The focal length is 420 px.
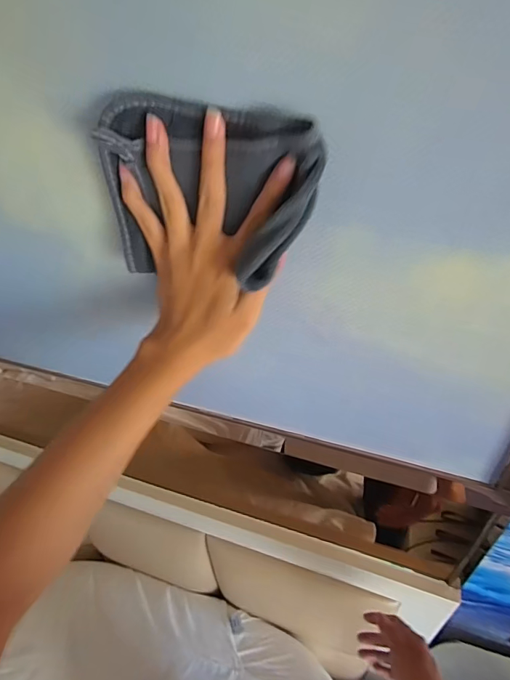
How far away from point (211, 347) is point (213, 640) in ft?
2.15

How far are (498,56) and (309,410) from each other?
0.984ft

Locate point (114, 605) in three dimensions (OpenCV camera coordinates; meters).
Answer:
(-0.259, 0.490, 0.783)

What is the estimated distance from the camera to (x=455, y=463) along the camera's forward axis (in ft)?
1.29

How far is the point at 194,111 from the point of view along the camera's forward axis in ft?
0.85

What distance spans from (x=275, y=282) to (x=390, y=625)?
43.6cm

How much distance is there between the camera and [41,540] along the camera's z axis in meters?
0.31

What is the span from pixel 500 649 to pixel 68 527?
0.91 meters

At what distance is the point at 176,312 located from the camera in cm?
32.3

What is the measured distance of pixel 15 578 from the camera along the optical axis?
0.29 metres

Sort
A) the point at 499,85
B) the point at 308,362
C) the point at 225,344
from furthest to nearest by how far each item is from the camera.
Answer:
the point at 308,362 → the point at 225,344 → the point at 499,85

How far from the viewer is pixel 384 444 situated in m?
0.41

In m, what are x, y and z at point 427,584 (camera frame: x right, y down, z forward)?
(0.228, 0.324, 0.562)

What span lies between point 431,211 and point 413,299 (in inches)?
2.46

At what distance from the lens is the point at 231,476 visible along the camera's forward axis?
1.05 meters

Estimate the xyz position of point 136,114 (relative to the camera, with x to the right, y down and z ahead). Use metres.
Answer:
(-0.076, -0.144, 0.272)

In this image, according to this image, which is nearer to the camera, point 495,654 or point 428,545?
point 495,654

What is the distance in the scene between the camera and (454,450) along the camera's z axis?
385 mm

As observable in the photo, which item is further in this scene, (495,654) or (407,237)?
(495,654)

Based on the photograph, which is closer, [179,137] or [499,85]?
[499,85]

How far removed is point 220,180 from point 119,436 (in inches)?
8.01

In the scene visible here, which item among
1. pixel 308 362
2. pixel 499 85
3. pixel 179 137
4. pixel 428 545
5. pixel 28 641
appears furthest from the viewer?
pixel 428 545

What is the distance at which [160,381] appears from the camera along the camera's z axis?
330mm
